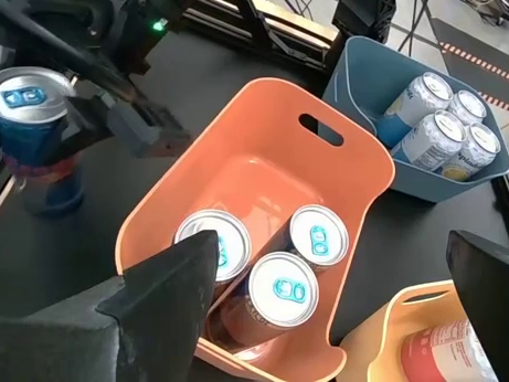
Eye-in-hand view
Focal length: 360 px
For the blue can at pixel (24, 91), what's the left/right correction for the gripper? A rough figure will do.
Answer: Left by 20 centimeters
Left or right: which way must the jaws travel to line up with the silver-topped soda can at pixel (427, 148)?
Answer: Right
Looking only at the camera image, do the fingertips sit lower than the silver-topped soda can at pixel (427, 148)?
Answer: Yes
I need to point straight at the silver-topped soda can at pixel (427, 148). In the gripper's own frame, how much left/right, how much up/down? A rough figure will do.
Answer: Right by 16 centimeters, down by 7 centimeters
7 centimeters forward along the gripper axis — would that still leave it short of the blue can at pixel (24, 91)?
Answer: Yes
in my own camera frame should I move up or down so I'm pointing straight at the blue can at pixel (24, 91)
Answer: Up
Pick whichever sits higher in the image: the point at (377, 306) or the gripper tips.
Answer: The gripper tips
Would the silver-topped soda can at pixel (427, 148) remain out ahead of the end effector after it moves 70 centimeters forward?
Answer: No
